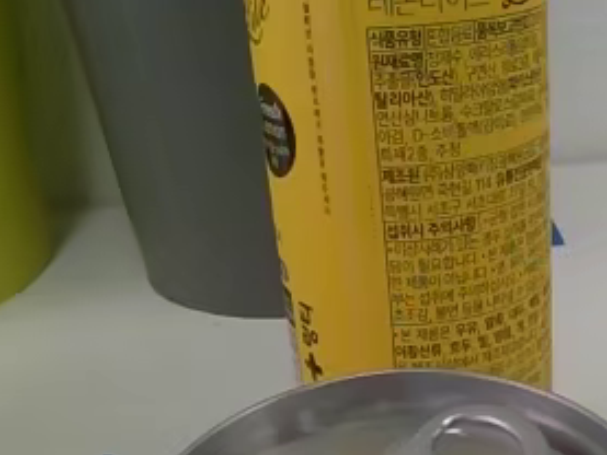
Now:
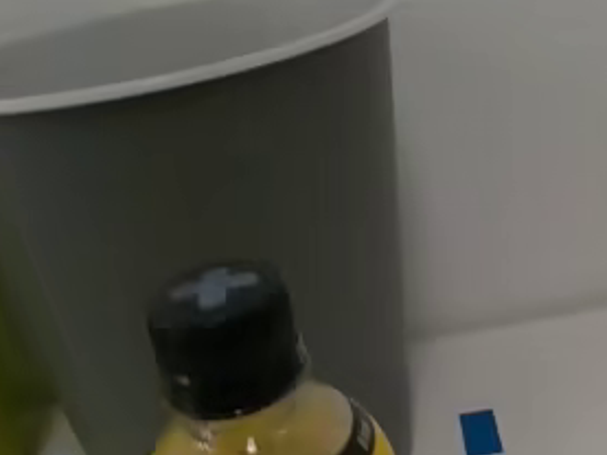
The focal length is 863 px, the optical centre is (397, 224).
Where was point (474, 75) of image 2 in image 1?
out of view
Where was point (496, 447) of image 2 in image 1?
[557, 243]
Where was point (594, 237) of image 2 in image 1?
out of view
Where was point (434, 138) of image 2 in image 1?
out of view
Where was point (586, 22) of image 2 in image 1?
out of view
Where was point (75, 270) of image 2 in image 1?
out of view
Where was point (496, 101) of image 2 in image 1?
out of view
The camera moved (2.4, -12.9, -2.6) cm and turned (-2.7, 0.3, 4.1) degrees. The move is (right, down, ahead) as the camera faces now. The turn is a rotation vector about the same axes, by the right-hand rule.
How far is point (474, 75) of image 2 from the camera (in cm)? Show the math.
Match in image 1: out of view, so can't triangulate
Depth ≈ 47.8 cm
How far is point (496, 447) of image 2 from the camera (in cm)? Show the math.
Match in image 1: (557, 243)
Lens distortion: small
Without the rotation = (557, 243) rotated by (2.7, -0.3, -4.1) degrees = (552, 191)
Disparity in y = 191 - 447 = -256 px
Pixels from centre = 191 - 224 = -33 px
Depth = (focal length · move down - pixels from centre · move ahead) / disparity = (863 · (-12.9) - (-33) · (-2.6)) / (-256) = (-11132.7 - 85.8) / (-256) = -11218.5 / (-256) = 43.8 cm
